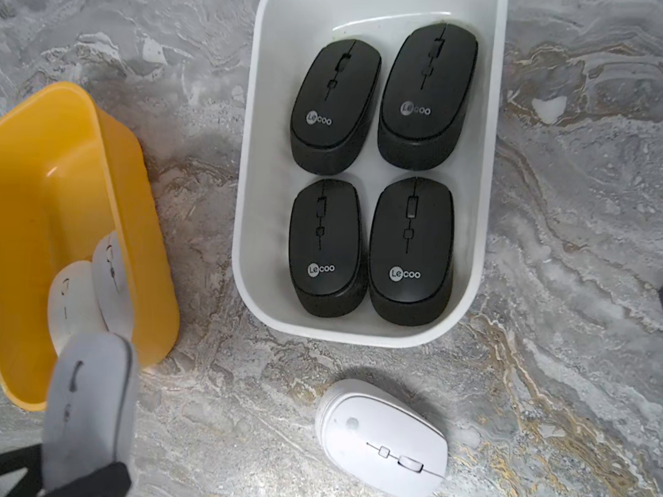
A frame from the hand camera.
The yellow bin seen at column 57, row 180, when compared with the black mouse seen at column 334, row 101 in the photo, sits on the left.
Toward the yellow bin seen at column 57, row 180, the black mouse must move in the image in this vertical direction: down.
